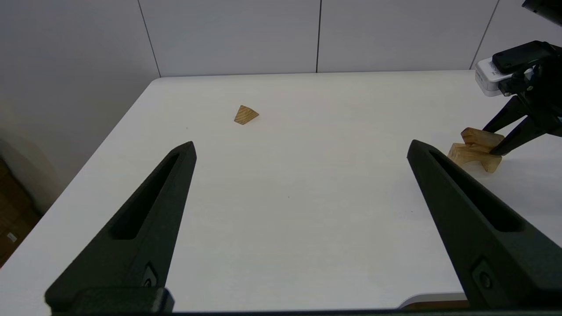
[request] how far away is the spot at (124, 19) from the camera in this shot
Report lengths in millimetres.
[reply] About 630 mm
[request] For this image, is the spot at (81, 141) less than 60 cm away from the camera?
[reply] No
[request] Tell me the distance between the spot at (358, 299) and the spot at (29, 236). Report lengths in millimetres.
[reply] About 388 mm
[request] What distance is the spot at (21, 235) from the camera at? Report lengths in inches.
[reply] About 40 in
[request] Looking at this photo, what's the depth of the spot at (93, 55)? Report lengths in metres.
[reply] About 0.68 m
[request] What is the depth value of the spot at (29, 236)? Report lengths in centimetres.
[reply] About 34 cm
